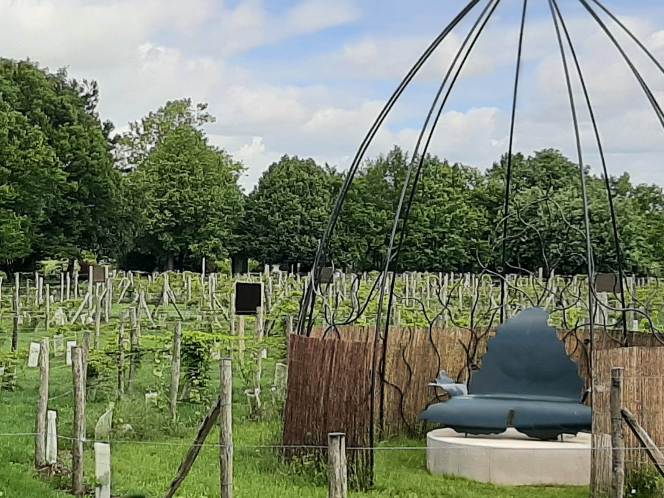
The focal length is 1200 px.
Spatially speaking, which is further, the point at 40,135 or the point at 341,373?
the point at 40,135

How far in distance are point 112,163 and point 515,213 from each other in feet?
68.1

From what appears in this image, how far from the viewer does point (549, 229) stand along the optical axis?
43.7m

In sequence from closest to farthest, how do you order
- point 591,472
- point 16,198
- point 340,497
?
1. point 340,497
2. point 591,472
3. point 16,198

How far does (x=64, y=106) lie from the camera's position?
57.2 metres

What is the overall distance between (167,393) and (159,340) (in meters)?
4.66

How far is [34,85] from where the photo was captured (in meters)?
56.4

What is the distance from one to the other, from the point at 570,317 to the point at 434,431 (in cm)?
1253

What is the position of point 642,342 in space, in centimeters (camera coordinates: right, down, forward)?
(420, 128, 1679)

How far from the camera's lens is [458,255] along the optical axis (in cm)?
5542

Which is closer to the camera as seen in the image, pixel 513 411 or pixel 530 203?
pixel 513 411

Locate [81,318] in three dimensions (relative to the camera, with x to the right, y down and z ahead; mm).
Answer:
(-6039, 1676, 28449)

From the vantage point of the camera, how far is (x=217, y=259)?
61.6 meters

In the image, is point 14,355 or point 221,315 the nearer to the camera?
point 14,355

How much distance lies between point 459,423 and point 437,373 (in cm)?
228

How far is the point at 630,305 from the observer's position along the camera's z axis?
22180 millimetres

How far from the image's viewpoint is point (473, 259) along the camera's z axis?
54178 millimetres

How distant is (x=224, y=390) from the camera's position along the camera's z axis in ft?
36.1

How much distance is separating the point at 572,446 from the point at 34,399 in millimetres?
9176

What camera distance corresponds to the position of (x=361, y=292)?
34762mm

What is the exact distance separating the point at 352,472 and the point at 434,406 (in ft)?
4.15

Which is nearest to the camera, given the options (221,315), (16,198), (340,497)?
(340,497)

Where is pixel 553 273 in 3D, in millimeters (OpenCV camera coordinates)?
(3097, 351, 17280)
